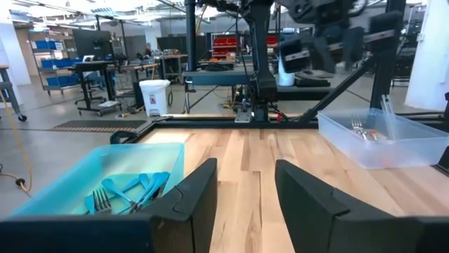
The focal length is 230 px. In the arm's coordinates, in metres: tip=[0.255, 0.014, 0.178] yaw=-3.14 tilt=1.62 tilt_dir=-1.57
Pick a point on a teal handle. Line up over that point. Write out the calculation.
Teal handle: at (108, 183)
Spot straight below the gripper: below the picture
Error right in the picture ≈ -0.253 m
Error up in the picture ≈ 0.295 m
Picture right, in the arm's axes = (cos(yaw), sin(yaw)) = (cos(-3.14), sin(-3.14)) = (-1.000, -0.002)
Picture up, in the arm's axes = (-sin(yaw), cos(yaw)) = (0.002, -1.000)
Move = error right * picture right + error up * picture up = -0.253 * (-1.000, -0.002) + 0.295 * (0.002, -1.000) = (0.254, -0.294) m
Target = tip + move = (0.255, 0.014) + (0.254, -0.294) = (0.509, -0.280) m
Length of the move = sqrt(0.254^2 + (-0.294)^2) = 0.389 m
Lined up before the move (within 0.02 m)? 0.389 >= 0.02, so no
